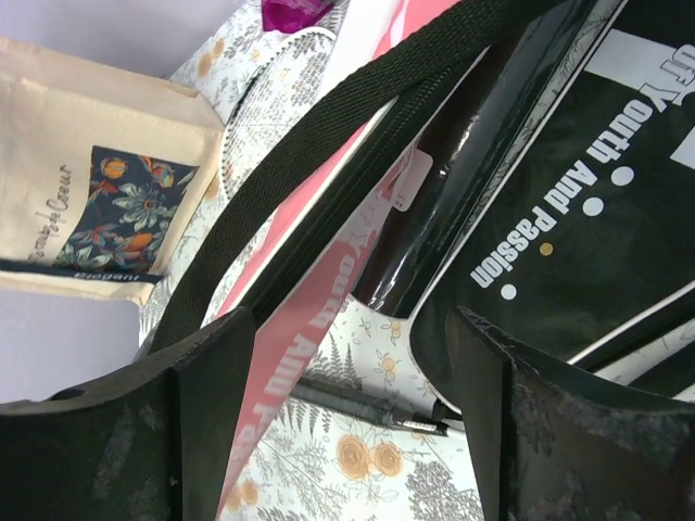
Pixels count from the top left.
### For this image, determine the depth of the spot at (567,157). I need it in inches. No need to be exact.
11 in or so.

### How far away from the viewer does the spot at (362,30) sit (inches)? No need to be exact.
Maybe 14 in.

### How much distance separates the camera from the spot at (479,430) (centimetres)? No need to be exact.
Close to 11 cm.

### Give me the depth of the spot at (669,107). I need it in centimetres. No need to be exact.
Somewhere near 25 cm.

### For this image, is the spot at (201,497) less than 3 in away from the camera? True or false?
false

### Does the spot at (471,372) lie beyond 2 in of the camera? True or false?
true

